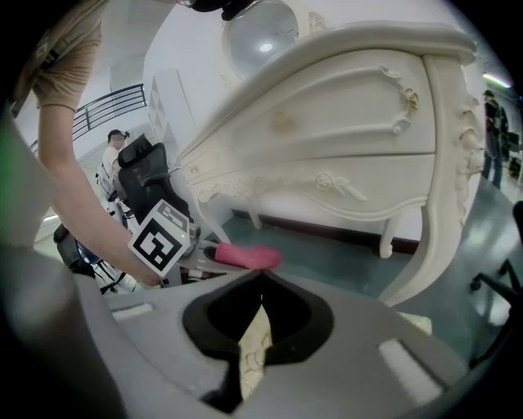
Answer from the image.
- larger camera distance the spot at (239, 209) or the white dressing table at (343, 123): spot at (239, 209)
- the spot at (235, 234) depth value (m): 1.218
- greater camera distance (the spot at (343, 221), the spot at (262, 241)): spot at (262, 241)
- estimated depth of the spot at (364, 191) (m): 0.137
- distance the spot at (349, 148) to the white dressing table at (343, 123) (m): 0.031
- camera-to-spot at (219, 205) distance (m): 1.387
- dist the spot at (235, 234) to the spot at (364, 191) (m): 1.195
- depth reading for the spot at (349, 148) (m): 0.124
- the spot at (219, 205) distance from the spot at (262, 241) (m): 0.712
